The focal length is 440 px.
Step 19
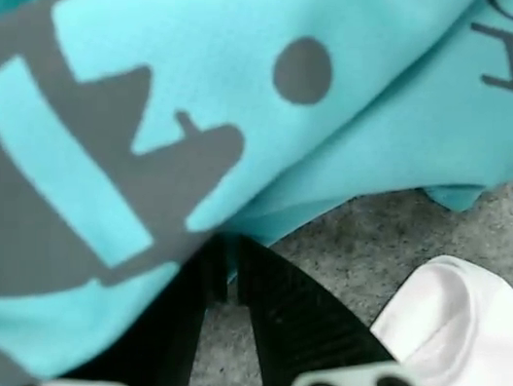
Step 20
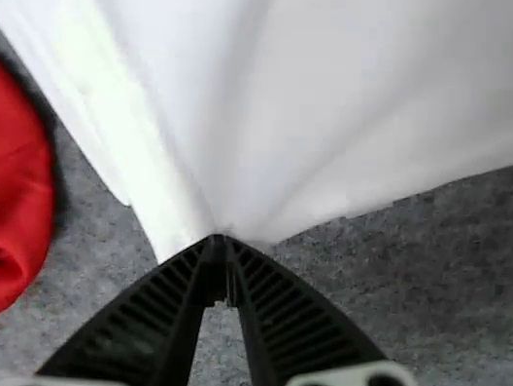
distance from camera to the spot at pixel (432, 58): 0.12m.
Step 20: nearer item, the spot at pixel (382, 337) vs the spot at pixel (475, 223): The spot at pixel (475, 223).
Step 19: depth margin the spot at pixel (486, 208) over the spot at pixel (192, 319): 0.03m.
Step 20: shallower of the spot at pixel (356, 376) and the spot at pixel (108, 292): The spot at pixel (356, 376).
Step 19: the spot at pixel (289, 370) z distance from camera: 0.08m.
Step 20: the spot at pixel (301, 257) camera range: 0.16m.
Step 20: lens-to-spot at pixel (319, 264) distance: 0.16m.
